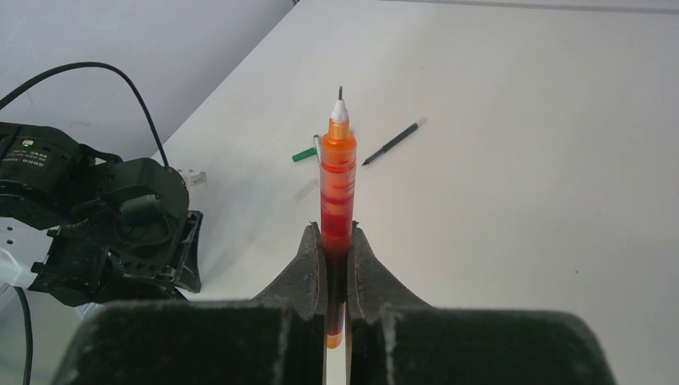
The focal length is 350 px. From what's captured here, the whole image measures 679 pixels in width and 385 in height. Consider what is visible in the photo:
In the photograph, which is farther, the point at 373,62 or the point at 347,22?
the point at 347,22

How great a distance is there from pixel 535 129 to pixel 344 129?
1.502ft

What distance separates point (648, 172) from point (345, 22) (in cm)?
61.9

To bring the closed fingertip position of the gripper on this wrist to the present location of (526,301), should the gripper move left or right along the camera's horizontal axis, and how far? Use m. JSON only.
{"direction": "right", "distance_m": 0.193}

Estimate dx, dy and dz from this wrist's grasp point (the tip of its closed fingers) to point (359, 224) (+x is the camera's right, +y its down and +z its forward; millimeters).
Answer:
(24, 27, 324)

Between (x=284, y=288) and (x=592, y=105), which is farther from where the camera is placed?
(x=592, y=105)

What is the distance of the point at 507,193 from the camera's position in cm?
42.5

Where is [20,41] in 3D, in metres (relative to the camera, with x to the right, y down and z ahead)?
(-0.538, -0.253, 0.572)

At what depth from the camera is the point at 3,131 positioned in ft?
1.006

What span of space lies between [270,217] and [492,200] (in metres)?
0.318

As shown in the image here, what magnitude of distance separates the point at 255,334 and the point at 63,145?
1.294 ft

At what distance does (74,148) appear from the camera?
33.5cm

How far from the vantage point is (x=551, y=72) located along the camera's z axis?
1.643 feet

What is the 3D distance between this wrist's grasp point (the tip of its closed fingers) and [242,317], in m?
0.117

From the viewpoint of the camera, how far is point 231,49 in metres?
0.865

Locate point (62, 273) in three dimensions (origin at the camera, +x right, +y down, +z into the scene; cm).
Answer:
(-34.1, 9.9, 41.6)

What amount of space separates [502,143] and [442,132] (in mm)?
85

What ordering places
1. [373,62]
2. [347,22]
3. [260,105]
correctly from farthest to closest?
1. [347,22]
2. [260,105]
3. [373,62]

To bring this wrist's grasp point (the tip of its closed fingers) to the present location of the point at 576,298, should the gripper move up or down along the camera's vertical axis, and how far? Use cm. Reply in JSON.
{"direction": "down", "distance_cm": 8.9}

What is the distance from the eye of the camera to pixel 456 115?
51.8 cm

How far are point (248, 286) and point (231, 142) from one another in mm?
308

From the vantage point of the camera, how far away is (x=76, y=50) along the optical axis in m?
0.630

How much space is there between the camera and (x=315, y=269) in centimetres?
9.4

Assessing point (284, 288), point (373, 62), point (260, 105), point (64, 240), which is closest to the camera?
point (284, 288)

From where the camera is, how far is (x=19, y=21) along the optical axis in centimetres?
56.4

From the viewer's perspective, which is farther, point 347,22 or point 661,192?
point 347,22

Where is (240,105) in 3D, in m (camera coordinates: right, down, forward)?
(-0.214, -0.184, 0.725)
